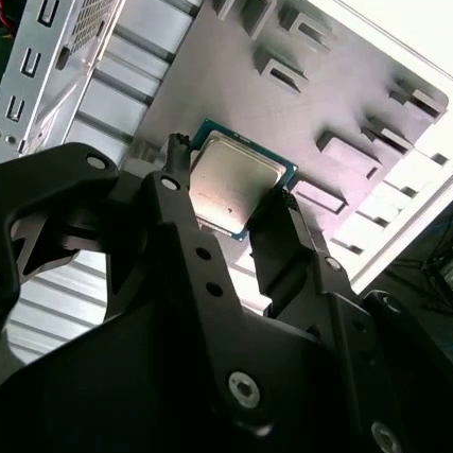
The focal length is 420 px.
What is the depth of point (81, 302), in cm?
48.1
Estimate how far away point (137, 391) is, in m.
0.064
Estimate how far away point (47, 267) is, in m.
0.108
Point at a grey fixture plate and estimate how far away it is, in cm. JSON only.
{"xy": [214, 82], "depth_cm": 34.1}
